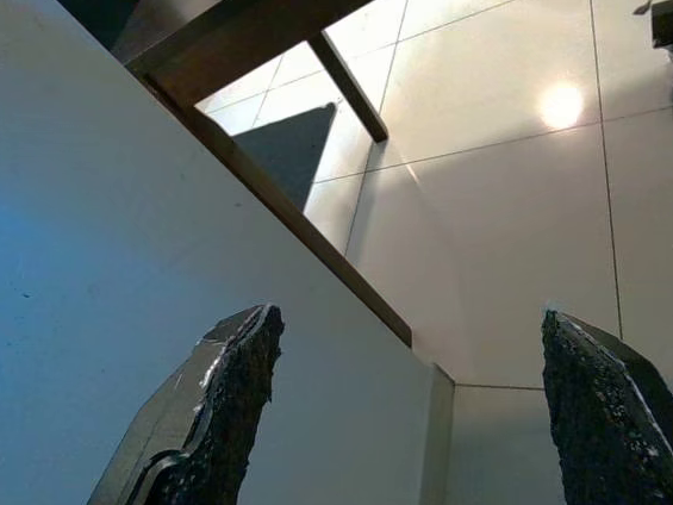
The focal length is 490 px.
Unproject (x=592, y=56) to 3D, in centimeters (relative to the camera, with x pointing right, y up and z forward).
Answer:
(55.9, 42.8, 103.2)

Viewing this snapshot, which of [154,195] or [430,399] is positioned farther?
[430,399]

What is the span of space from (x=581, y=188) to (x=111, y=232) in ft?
2.710

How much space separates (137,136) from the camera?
36.7cm

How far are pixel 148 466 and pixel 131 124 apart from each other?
0.349 meters

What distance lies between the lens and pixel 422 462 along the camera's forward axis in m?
0.734

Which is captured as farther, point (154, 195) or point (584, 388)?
point (154, 195)

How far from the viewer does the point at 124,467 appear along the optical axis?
0.224 feet

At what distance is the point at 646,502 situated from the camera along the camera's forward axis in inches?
2.76

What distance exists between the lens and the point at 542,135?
0.986 metres

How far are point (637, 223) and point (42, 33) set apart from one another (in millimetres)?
869

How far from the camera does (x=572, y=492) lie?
0.094 metres

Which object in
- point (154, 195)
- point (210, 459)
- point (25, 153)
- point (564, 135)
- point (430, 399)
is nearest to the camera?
point (210, 459)

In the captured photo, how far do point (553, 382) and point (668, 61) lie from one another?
109.5cm

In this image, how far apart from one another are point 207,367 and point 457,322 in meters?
0.826

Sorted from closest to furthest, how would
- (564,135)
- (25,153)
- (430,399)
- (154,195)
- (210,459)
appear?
(210,459)
(25,153)
(154,195)
(430,399)
(564,135)

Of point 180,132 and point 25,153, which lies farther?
point 180,132

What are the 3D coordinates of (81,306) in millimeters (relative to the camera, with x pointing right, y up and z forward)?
(-166, -35, 310)

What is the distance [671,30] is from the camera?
871 millimetres

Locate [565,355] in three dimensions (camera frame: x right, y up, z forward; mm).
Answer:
(47, -21, 100)

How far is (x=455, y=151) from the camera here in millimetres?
1087

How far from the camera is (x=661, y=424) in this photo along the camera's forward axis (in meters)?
0.073
